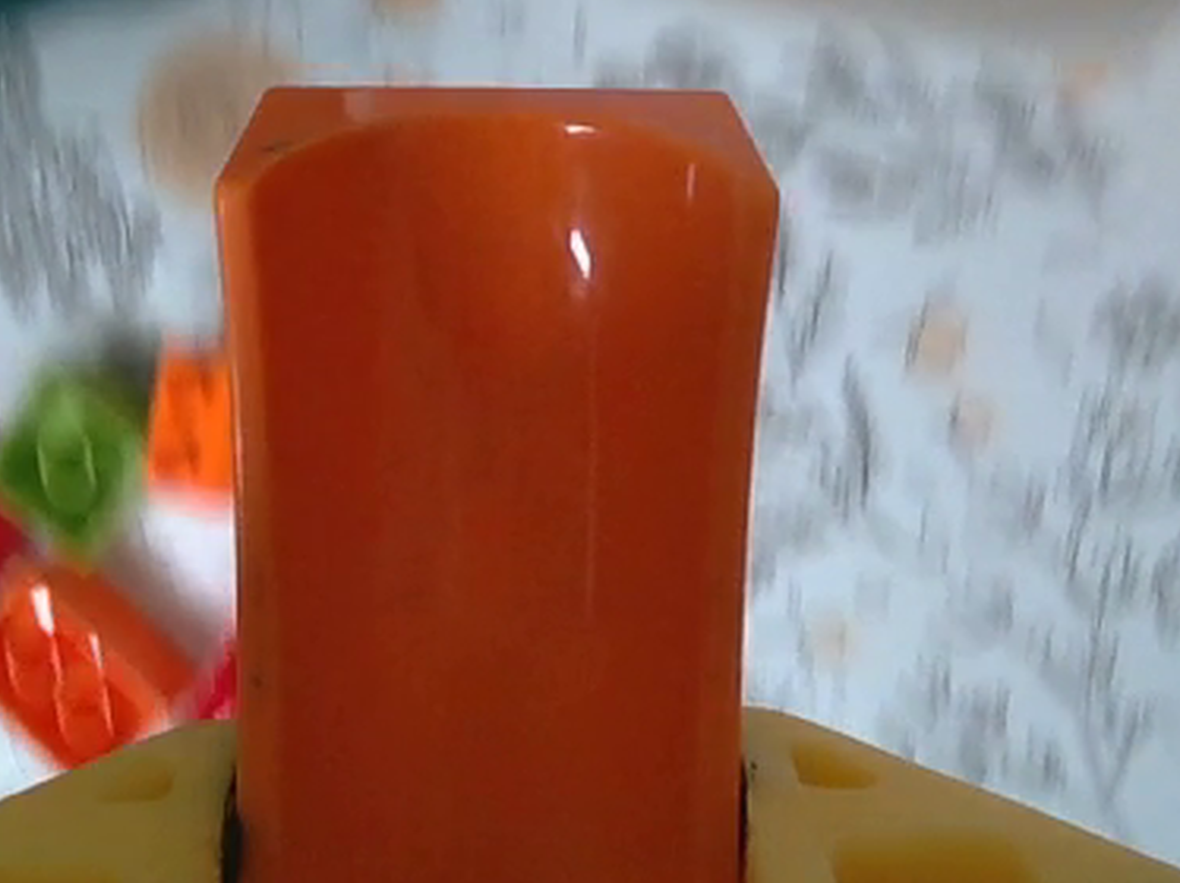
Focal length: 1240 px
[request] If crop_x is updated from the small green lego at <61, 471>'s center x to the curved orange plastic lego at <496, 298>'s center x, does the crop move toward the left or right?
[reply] Right
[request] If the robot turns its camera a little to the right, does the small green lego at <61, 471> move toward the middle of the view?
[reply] No
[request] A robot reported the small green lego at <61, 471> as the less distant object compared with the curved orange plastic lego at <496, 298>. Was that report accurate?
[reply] No
